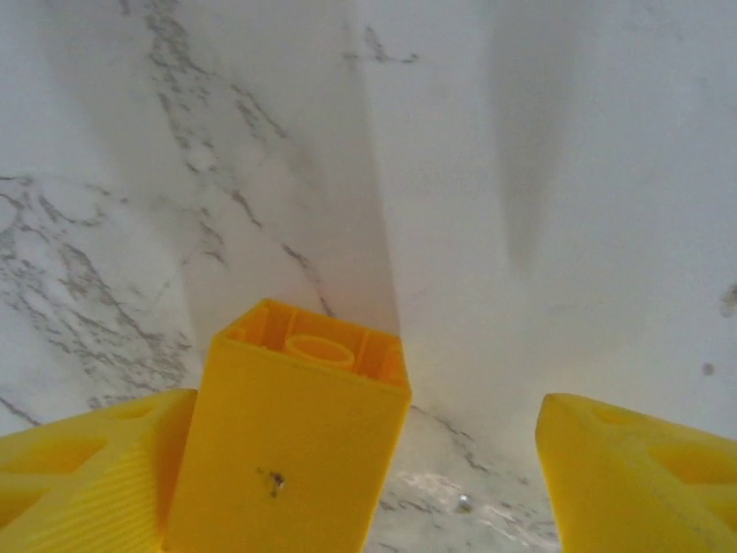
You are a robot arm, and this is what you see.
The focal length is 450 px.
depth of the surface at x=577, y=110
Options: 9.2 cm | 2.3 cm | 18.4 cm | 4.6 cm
9.2 cm
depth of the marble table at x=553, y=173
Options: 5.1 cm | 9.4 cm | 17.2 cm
9.4 cm
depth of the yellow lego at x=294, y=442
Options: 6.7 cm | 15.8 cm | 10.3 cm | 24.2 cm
6.7 cm
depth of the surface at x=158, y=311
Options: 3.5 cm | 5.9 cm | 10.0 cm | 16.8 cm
10.0 cm
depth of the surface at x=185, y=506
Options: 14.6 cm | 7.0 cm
7.0 cm
